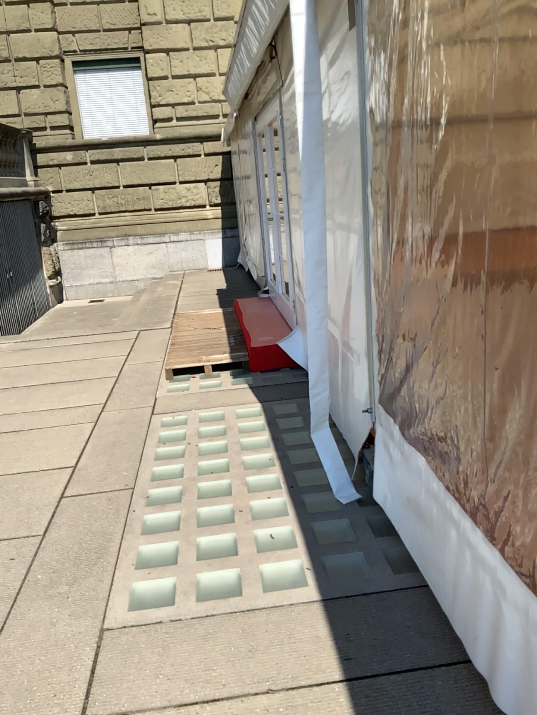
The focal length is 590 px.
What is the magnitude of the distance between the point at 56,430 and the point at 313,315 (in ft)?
7.36

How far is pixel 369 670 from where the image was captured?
1.94 m

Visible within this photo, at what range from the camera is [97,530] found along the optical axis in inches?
113

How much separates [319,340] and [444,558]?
4.36ft

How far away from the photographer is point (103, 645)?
7.02 feet

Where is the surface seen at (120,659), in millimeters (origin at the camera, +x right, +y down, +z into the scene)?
(-513, 1083, 2068)

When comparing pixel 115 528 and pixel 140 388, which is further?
pixel 140 388

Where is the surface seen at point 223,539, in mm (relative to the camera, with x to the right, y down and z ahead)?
(-201, 878, 2740)

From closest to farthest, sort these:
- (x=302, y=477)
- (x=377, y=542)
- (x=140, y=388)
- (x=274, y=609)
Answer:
(x=274, y=609), (x=377, y=542), (x=302, y=477), (x=140, y=388)

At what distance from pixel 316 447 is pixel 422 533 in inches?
38.8

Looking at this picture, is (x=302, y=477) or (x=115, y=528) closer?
(x=115, y=528)

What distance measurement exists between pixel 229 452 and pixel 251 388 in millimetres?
1197

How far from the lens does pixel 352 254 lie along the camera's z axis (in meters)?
2.83

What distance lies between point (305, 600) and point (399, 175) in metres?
1.78

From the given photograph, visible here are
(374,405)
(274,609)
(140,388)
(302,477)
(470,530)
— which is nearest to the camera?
(470,530)

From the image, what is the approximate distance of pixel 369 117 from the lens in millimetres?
2578

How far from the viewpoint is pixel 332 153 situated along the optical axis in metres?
3.05

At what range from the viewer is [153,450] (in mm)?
3771

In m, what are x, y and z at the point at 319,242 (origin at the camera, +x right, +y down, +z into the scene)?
(0.25, -0.52, 2.90)

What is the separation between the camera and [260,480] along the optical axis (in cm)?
325

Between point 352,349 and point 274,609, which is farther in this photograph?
point 352,349

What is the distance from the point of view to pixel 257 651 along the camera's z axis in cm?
206

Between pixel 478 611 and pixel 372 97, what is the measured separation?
2.04 meters
